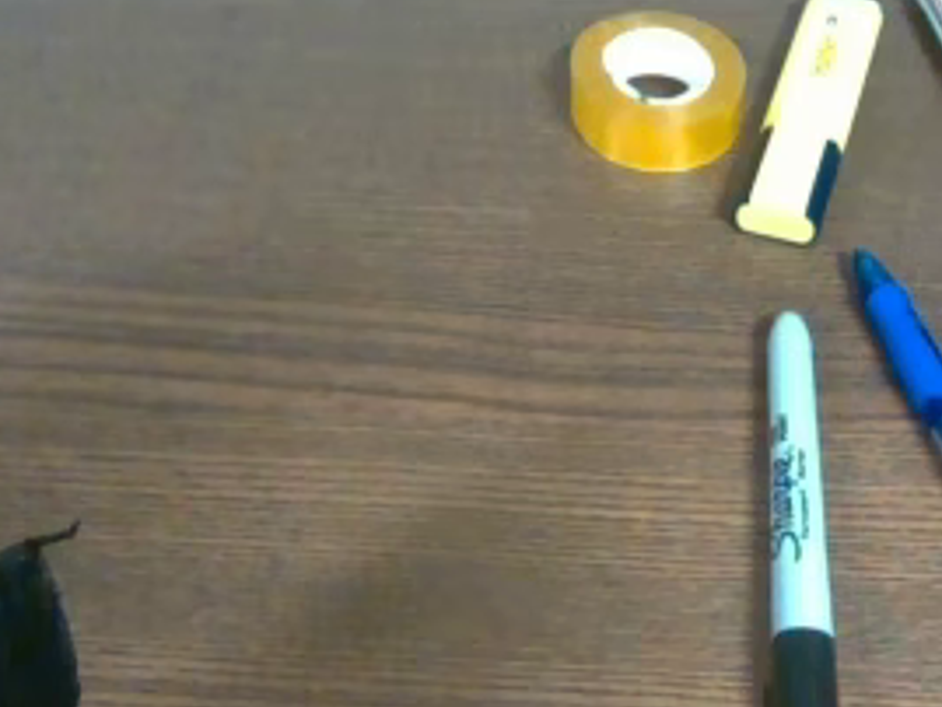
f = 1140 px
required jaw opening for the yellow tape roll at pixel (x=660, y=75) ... 5.1 centimeters
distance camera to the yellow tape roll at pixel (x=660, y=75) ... 35.8 centimeters
